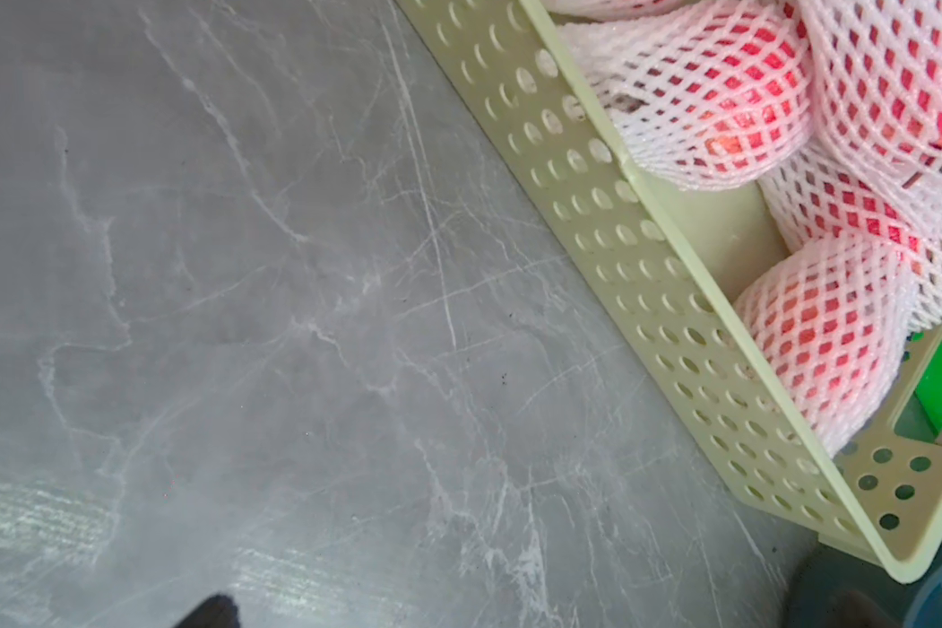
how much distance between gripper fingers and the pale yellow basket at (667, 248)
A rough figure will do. 5 inches, roughly.
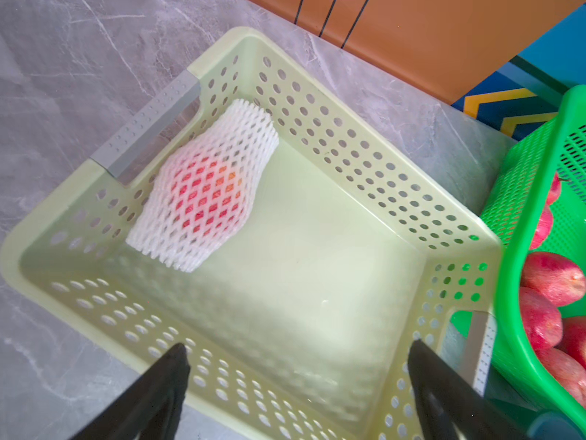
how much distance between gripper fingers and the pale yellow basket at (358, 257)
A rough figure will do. 7 inches, roughly.
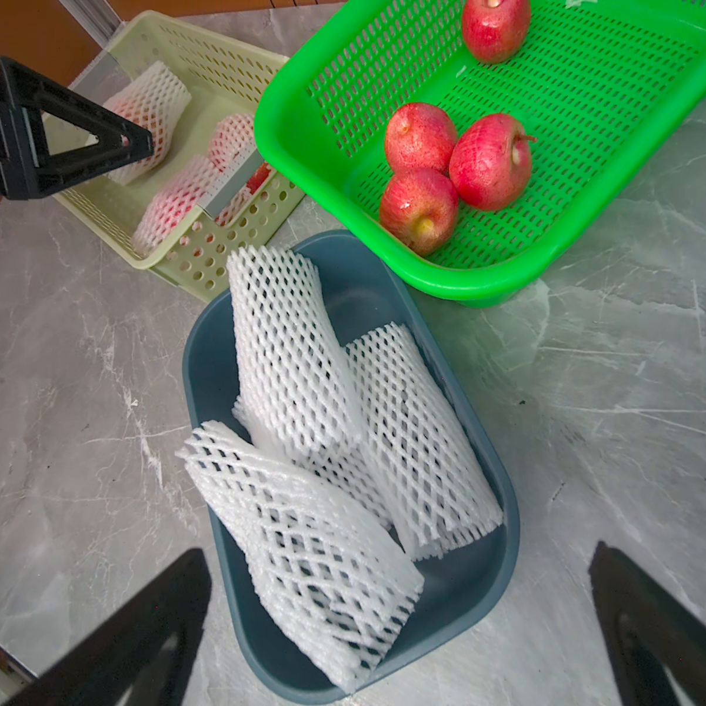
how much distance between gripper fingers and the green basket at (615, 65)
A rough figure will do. 17 inches, roughly.
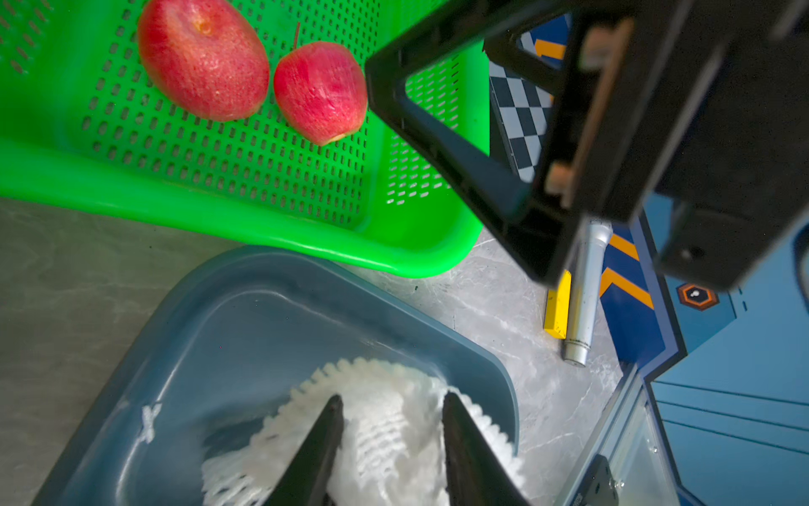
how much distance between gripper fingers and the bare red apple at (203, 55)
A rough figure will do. 7 inches, roughly.
